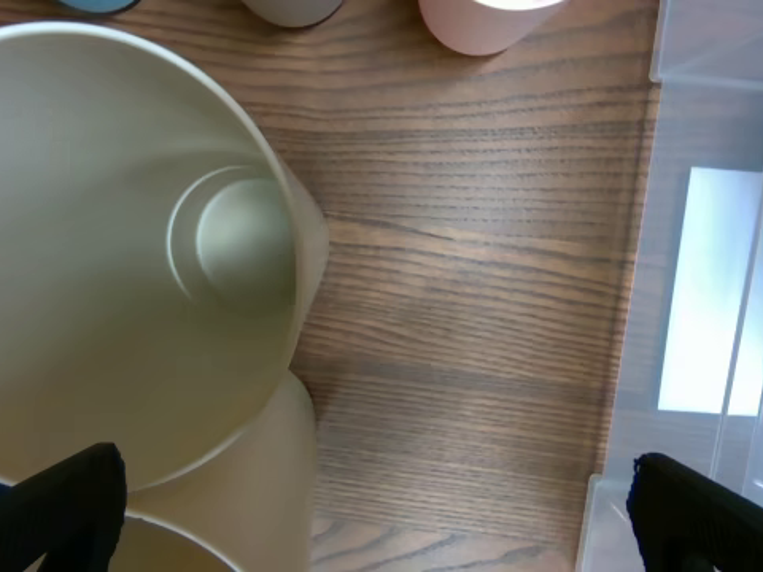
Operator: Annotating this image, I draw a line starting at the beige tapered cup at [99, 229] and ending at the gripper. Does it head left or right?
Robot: Right
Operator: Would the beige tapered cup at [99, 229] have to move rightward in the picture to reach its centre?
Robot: Yes
